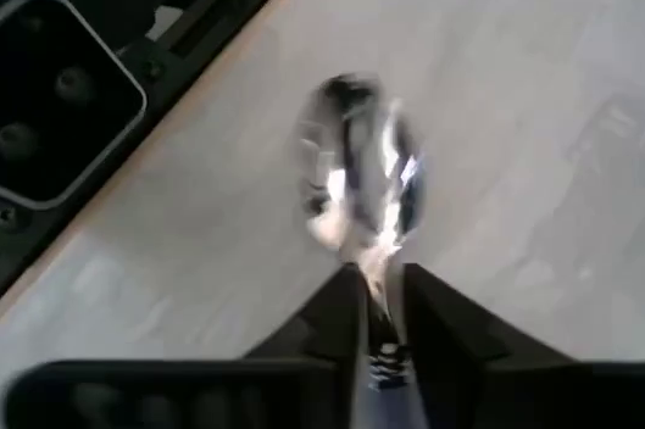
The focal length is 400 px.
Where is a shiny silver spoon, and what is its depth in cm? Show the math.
Location: (361, 183)
Opposite edges: (312, 234), (411, 229)
Size in the image = √((411 - 312)² + (234 - 229)²) = 99 px
Real size ≈ 2.4 cm
Depth = focal length × real size / size in the image = 400 × 2.4 / 99 = 9.7 cm
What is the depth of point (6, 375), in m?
0.09
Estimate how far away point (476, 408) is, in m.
0.06
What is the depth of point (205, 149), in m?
0.10
